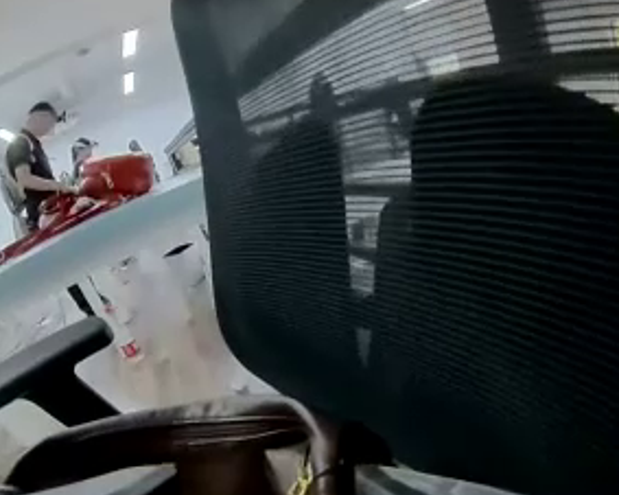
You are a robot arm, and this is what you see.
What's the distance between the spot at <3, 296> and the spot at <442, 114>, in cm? Just about 57.8 cm.
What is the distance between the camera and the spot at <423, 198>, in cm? Around 16.7 cm.
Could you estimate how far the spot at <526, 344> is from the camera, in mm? Somewhere near 134 mm.
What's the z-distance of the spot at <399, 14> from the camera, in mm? It's 158 mm away.
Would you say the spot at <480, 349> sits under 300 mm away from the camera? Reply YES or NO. YES
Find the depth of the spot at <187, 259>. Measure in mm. About 2469 mm from the camera.
